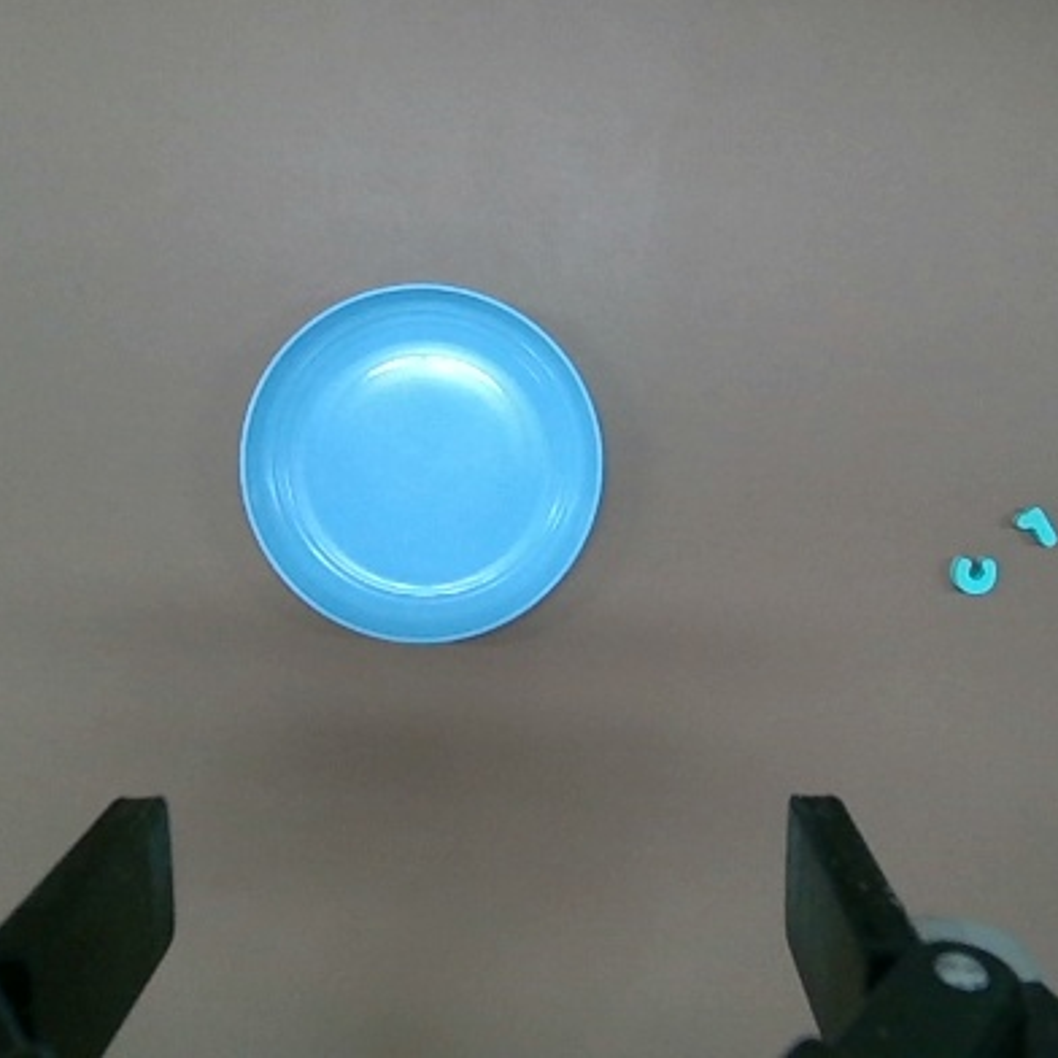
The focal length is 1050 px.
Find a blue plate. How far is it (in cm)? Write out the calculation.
Position in the image: (425, 460)
Opposite edges: (241, 464), (603, 464)
Apparent size = 603 - 241 = 362 px
Physical size ≈ 19.8 cm
Distance from the camera = focal length × physical size / apparent size = 1050 × 19.8 / 362 = 57.4 cm
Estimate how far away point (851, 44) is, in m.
0.600
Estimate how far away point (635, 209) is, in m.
0.598
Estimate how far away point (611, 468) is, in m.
0.605
